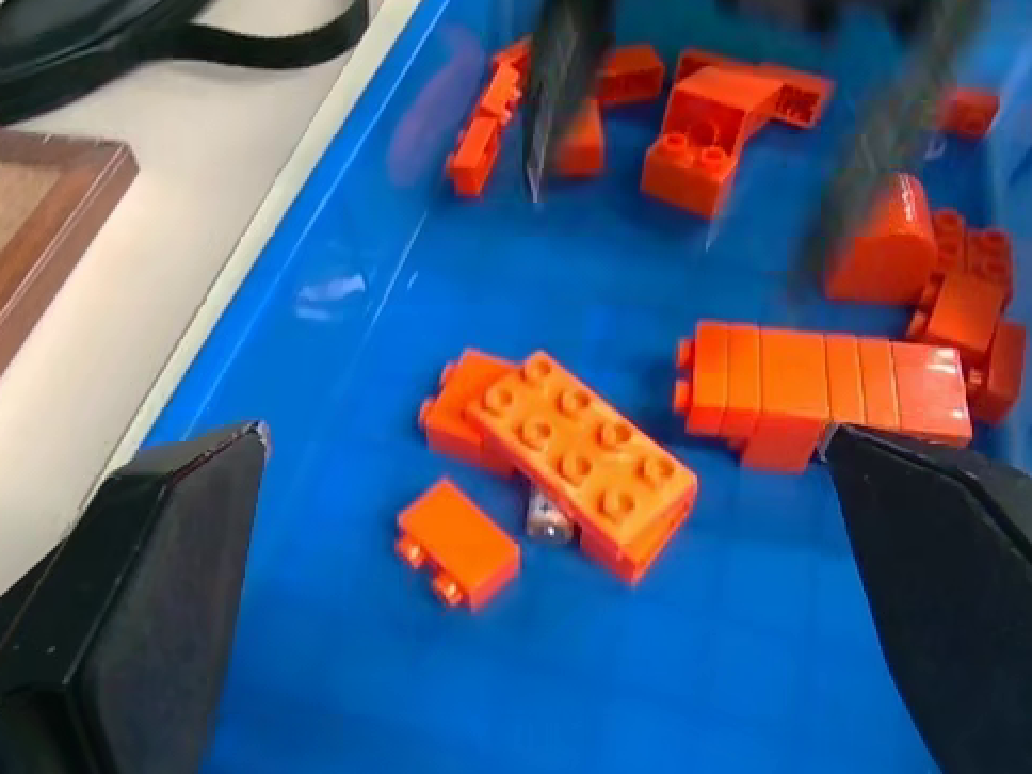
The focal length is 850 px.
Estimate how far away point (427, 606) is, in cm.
22.1
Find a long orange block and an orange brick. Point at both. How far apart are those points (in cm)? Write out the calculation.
Long orange block: pixel (604, 472), depth ≈ 21.6 cm
Orange brick: pixel (932, 397), depth ≈ 21.9 cm
Gap in the image plane ≈ 8.8 cm
Depth gap = 21.9 − 21.6 = 0.3 cm
Total distance = √(gap in the image plane² + depth gap²) = √(8.8² + 0.3²) = 8.8 cm
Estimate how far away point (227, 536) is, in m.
0.09
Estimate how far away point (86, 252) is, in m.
0.31
